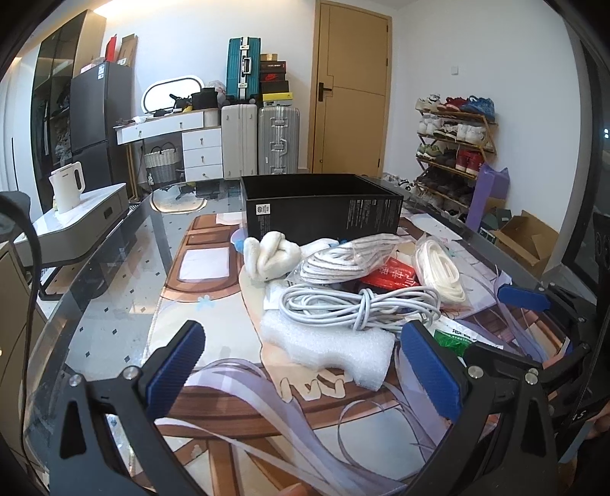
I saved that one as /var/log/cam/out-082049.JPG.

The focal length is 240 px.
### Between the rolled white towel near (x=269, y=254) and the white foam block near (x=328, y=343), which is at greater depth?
rolled white towel

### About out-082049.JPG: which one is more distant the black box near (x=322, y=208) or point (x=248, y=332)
black box near (x=322, y=208)

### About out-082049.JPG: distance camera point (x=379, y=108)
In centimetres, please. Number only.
221.3

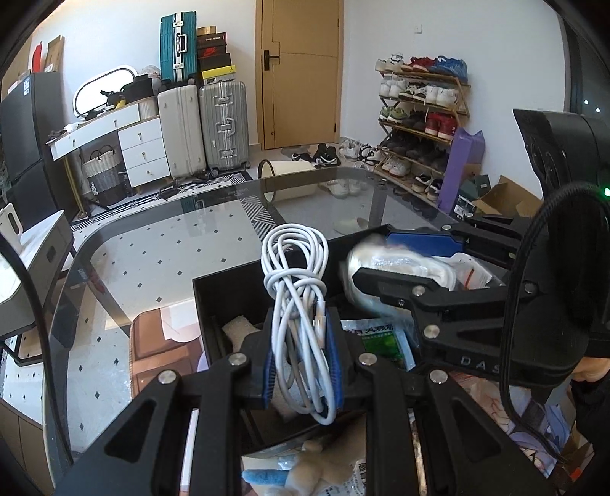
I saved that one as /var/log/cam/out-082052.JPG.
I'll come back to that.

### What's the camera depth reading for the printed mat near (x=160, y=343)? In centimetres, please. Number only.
18.4

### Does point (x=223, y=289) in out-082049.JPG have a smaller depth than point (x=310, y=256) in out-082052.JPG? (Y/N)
N

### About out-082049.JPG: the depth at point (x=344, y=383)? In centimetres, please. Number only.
13.7

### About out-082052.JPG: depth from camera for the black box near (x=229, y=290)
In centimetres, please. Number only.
16.6

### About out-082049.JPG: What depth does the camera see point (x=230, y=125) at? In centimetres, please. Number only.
162.7

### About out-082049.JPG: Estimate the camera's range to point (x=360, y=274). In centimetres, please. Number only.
15.7

